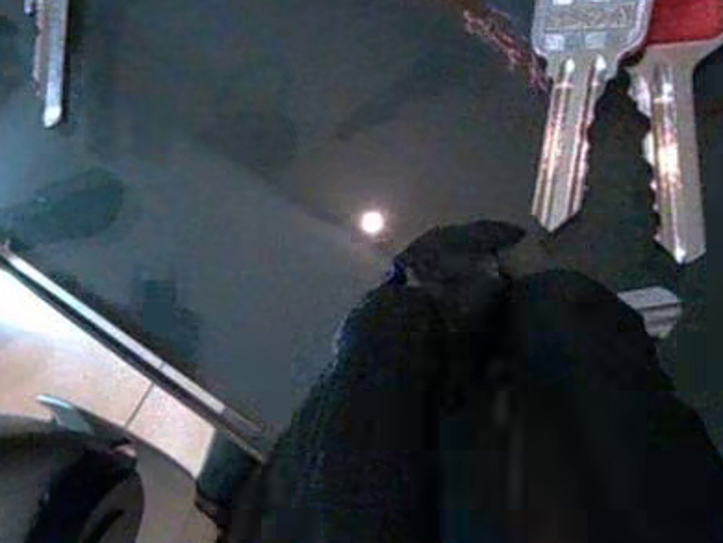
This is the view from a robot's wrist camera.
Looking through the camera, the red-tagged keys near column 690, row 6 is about 11.4 cm away.
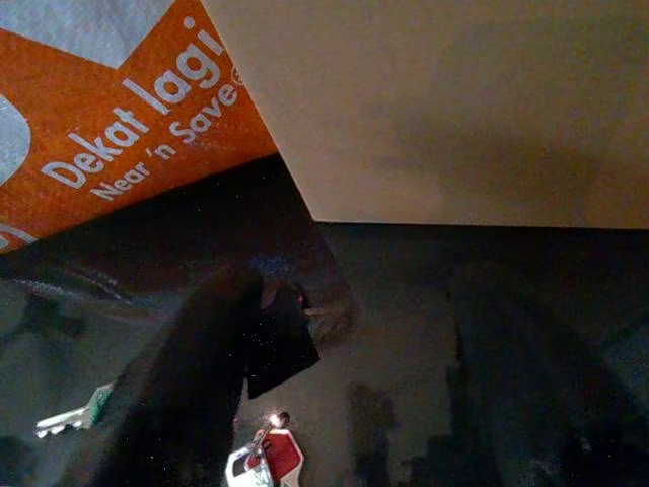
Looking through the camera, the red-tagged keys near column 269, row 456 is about 15.4 cm away.
